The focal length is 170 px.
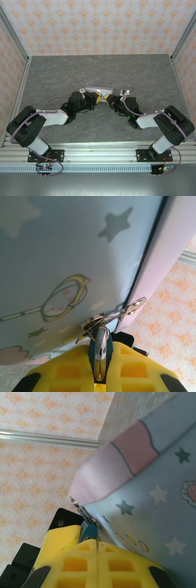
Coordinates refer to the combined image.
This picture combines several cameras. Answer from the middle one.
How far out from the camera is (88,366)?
0.070 m

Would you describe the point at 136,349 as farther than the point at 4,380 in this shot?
No

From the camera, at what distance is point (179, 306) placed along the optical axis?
2.310ft

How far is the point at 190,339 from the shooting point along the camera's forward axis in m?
0.668

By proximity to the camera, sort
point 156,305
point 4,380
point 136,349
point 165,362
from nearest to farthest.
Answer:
point 136,349 → point 4,380 → point 165,362 → point 156,305

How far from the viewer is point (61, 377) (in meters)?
0.069

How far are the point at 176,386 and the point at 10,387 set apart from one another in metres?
0.313

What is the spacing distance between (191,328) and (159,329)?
0.126 meters

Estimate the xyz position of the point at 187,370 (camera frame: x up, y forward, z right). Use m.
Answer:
(-0.287, 0.641, 0.338)

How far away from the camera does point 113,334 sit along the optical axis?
0.713ft

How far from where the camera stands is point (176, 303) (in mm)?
707

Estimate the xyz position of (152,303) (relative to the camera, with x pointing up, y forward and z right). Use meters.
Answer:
(-0.042, 0.714, 0.230)

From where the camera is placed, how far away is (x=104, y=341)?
0.075 metres

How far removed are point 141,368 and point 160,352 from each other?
0.665 meters

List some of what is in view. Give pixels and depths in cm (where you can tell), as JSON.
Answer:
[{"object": "padlock", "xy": [108, 347]}, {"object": "bright metal shackle", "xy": [100, 354], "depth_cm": 7.1}, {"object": "small metal hasp", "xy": [93, 322], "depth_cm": 9.5}, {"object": "tin", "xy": [47, 253]}]

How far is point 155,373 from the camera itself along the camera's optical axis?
6.4 centimetres

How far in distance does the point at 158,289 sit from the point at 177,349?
0.828ft

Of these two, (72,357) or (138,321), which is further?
(138,321)
